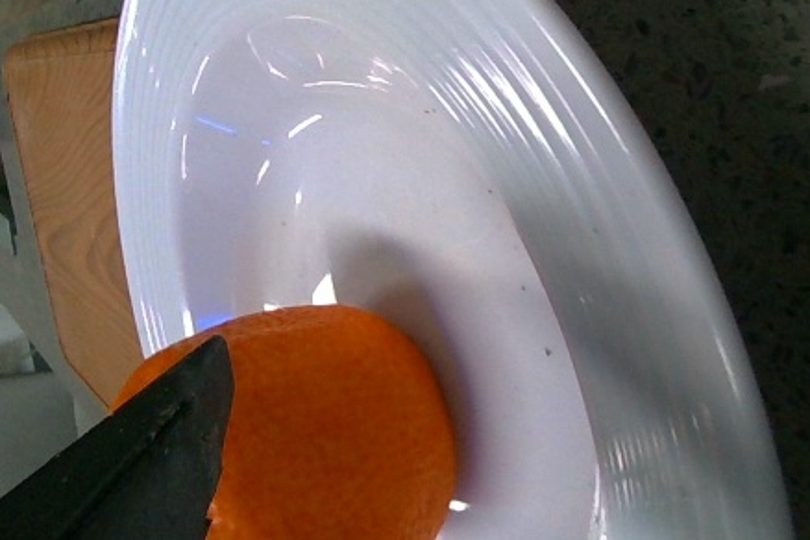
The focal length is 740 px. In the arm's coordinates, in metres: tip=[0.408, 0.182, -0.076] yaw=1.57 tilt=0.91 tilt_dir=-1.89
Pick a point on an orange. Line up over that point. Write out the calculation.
Orange: pixel (337, 459)
Spot straight below the gripper: (654, 299)
Offset right in the image ≈ -0.041 m
Offset up in the image ≈ -0.038 m
Image right, in the arm's axes = (cos(yaw), sin(yaw)) = (cos(1.57), sin(1.57)) = (0.001, 1.000)
Image up, in the arm's axes = (-sin(yaw), cos(yaw)) = (-1.000, 0.001)
Move = offset right * image right + offset up * image up = -0.041 * (0.001, 1.000) + (-0.038) * (-1.000, 0.001) = (0.038, -0.041) m
Target = tip + move = (0.408, 0.182) + (0.038, -0.041) = (0.446, 0.141) m
Distance to move = sqrt(0.038^2 + (-0.041)^2) = 0.056 m
Lined up before moving (within 0.02 m)? 0.056 >= 0.02, so no
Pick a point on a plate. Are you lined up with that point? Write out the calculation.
Plate: pixel (367, 117)
Spot straight below the gripper: (654, 299)
Offset right in the image ≈ -0.072 m
Offset up in the image ≈ 0.020 m
Image right, in the arm's axes = (cos(yaw), sin(yaw)) = (cos(1.57), sin(1.57)) = (0.001, 1.000)
Image up, in the arm's axes = (-sin(yaw), cos(yaw)) = (-1.000, 0.001)
Move = offset right * image right + offset up * image up = -0.072 * (0.001, 1.000) + 0.020 * (-1.000, 0.001) = (-0.020, -0.072) m
Target = tip + move = (0.408, 0.182) + (-0.020, -0.072) = (0.388, 0.110) m
Distance to move = sqrt((-0.020)^2 + (-0.072)^2) = 0.075 m
Lined up (within 0.02 m)? 0.075 >= 0.02, so no
